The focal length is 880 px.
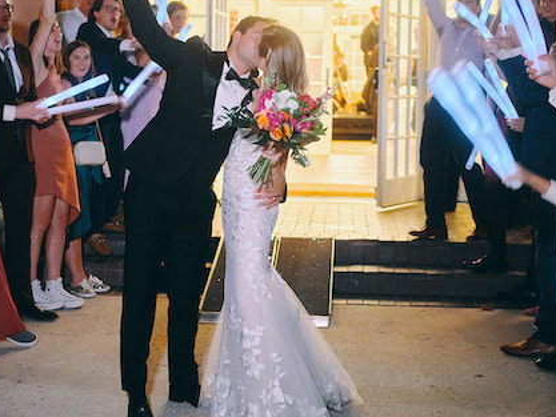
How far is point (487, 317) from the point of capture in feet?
18.6

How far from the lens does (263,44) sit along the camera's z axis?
3639 mm

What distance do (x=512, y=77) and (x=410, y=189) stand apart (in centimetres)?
375

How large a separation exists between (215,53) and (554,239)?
2.14m

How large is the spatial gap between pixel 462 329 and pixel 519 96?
1499 mm

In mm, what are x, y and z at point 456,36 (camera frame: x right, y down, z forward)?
(1313, -1266, 6536)

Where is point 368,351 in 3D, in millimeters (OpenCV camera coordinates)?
(501, 791, 4960)

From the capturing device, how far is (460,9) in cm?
349

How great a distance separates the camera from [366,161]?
11.8 m

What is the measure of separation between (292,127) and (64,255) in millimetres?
3003

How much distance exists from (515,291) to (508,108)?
198 cm

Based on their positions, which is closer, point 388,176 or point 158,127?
point 158,127

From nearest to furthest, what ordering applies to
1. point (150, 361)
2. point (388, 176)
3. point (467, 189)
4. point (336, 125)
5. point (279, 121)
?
point (279, 121) → point (150, 361) → point (467, 189) → point (388, 176) → point (336, 125)

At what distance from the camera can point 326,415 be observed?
3722mm

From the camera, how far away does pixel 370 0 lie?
15319 millimetres

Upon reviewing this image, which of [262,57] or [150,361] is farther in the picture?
[150,361]

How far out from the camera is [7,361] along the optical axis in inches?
180

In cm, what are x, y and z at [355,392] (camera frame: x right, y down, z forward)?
(35, 85, 411)

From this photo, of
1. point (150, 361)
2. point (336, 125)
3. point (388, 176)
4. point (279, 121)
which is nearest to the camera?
point (279, 121)

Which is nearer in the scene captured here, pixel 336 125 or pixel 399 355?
pixel 399 355

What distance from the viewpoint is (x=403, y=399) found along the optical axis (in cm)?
421

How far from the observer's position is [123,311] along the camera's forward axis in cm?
376

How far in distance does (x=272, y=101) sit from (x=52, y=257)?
2.64 metres
